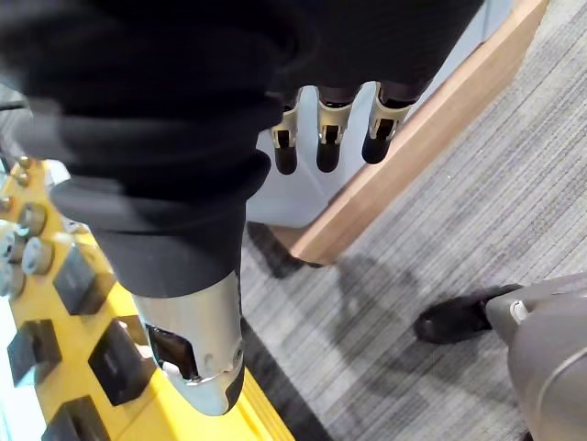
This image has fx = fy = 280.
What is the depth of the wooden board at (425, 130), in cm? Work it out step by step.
Real size ≈ 51.0 cm
Edges: (292, 255), (537, 27)
Apparent size = sqrt((537 - 292)^2 + (255 - 27)^2) = 335 px
Depth = focal length * real size / apparent size = 280 * 51.0 / 335 = 42.6 cm
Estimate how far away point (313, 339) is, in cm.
61.5
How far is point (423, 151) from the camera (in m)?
0.492
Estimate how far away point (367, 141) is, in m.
0.150
